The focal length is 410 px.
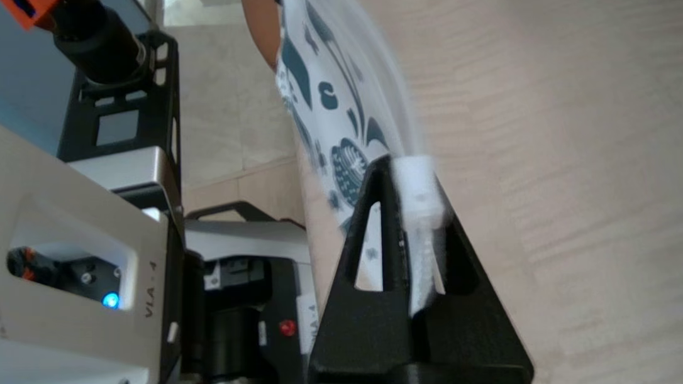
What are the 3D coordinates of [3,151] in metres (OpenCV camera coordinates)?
(-0.235, -0.028, 0.294)

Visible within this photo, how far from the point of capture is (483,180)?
0.837 ft

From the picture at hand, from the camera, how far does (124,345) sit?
1.274 feet

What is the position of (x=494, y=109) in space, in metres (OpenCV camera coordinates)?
(0.108, -0.058, 0.277)

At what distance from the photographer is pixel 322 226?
0.890 feet

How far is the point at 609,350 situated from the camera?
197 millimetres

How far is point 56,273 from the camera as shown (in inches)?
19.42

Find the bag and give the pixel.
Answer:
(317, 80)

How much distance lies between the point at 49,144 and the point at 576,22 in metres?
1.086

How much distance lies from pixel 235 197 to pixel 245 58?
59.1cm

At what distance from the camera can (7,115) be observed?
2.913 feet

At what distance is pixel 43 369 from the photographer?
1.096ft

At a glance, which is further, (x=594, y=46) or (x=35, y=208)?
(x=35, y=208)

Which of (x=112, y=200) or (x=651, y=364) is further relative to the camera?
(x=112, y=200)

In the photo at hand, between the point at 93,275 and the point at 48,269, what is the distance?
0.168 feet

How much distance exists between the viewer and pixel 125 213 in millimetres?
425

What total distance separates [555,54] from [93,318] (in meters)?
0.428

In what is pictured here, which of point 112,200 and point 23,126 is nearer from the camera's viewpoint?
point 112,200
